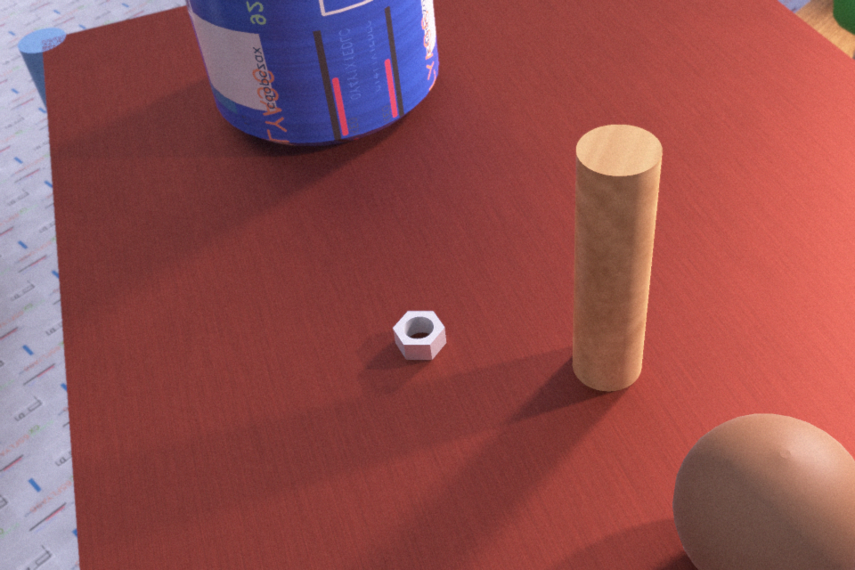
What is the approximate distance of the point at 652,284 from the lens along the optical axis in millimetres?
284

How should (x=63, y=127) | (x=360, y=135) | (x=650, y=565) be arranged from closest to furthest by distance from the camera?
1. (x=650, y=565)
2. (x=360, y=135)
3. (x=63, y=127)

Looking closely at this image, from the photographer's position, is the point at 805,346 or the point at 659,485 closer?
the point at 659,485

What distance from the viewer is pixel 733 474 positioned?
193 millimetres

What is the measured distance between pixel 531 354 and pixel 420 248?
0.057 metres

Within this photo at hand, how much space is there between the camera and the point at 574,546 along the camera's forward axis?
226 mm

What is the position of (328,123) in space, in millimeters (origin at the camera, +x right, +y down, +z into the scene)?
(-35, -57, 335)

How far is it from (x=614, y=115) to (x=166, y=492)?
0.202m

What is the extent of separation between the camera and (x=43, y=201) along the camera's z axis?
270.3 cm

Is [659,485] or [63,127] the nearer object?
[659,485]

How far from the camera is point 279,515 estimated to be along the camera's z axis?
240 millimetres

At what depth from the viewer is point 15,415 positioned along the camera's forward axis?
2.150 meters

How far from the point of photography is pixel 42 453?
2.066m

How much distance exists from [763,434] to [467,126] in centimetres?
18.4

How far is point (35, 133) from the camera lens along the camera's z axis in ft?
9.693

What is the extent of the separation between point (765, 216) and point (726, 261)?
0.081 ft

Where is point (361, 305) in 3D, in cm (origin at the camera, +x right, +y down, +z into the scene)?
(-2.0, 0.6, 28.9)

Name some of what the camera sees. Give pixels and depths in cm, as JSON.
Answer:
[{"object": "cylinder", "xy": [613, 252], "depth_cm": 22.1}]
